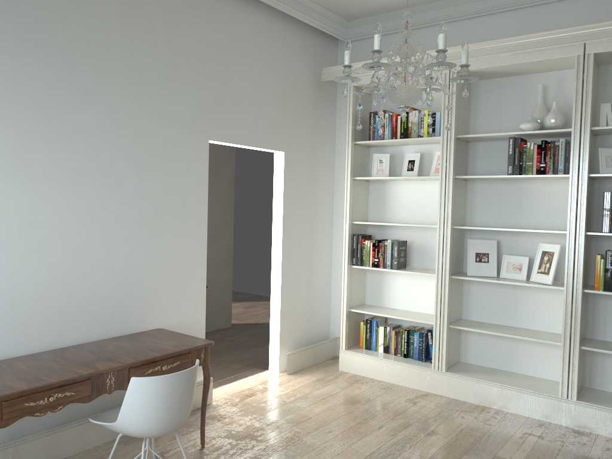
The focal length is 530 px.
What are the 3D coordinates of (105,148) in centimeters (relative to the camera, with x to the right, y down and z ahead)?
(-126, -51, 334)

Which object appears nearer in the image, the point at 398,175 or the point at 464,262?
the point at 464,262

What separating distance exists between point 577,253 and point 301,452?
2.33 metres

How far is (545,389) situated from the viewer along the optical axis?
156 inches

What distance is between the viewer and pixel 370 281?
204 inches

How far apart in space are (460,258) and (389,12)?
235cm

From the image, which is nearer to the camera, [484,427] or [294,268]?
[484,427]

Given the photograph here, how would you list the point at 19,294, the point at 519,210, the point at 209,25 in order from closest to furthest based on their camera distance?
1. the point at 19,294
2. the point at 209,25
3. the point at 519,210

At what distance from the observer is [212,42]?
4.00 m

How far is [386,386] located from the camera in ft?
14.8

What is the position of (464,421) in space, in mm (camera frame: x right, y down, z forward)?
(1140, 1386, 3823)

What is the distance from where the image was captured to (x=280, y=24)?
462cm

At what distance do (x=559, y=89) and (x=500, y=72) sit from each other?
0.47 metres

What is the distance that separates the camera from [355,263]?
4925 millimetres

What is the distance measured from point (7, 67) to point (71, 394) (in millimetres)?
1756

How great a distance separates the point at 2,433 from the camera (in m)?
2.92

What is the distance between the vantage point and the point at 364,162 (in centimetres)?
508

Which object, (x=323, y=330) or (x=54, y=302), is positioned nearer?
(x=54, y=302)

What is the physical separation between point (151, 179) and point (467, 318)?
2872 millimetres

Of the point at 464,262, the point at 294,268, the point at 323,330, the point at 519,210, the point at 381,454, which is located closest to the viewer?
the point at 381,454

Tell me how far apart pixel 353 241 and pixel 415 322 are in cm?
94

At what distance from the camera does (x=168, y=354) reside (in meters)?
3.01

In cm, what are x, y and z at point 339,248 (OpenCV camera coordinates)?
(34, 19, 538)
